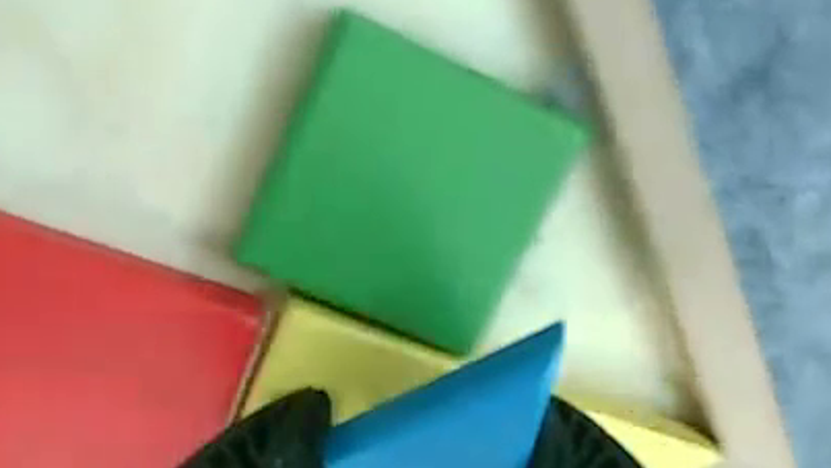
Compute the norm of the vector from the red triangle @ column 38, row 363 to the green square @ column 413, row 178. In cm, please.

5.3 centimeters.

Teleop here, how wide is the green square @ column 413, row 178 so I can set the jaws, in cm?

3.4 centimeters.

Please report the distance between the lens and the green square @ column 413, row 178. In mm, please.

117 millimeters.

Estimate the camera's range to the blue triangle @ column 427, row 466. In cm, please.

10.6 centimeters.

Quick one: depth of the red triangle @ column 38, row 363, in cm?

11.7 centimeters.

